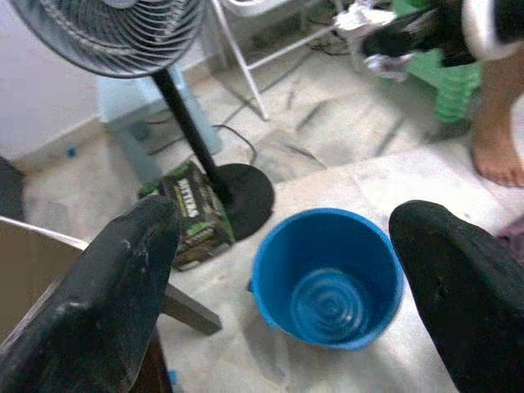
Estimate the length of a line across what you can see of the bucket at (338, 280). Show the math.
Actual size ≈ 26.6 cm
Edges: (257, 253), (400, 301)
Size in the image = √((400 − 257)² + (301 − 253)²) = 151 px
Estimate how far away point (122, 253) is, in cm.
6.5
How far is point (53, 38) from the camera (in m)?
0.444
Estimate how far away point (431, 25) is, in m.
0.251
